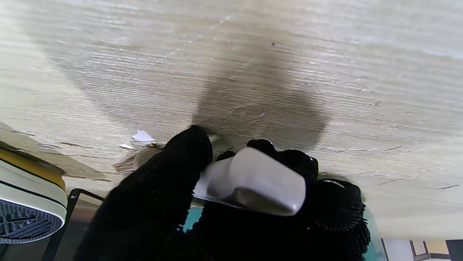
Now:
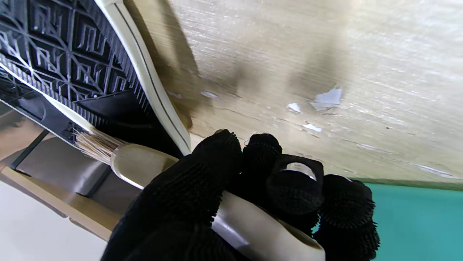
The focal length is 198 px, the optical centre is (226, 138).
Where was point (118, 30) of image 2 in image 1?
out of view
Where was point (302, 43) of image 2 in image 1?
[74, 102]
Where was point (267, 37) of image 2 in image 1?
[40, 100]
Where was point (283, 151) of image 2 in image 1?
hidden
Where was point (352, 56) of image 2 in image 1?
[121, 108]
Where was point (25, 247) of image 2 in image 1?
out of view
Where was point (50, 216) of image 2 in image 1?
out of view
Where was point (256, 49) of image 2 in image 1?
[43, 110]
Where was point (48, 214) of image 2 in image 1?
out of view
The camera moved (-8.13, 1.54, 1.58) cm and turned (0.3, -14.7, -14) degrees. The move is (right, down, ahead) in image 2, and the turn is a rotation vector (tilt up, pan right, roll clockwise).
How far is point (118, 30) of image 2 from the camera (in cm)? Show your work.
In image 1: out of view, so can't triangulate
Estimated depth ≈ 10.6 cm
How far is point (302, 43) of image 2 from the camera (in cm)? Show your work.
In image 1: (74, 102)
Lens distortion: small
With the camera's turn undone = (74, 102) rotated by (-0.3, 14.7, 14) degrees = (153, 83)
Disparity in x = 153 - 302 = -149 px
Pixels from centre = 153 - 226 = -73 px
Depth = (focal length · move right - pixels from centre · move ahead) / disparity = (198 · (-8.13) - (-73) · 1.58) / (-149) = (-1609.74 - (-115.34)) / (-149) = -1494.4 / (-149) = 10.0 cm
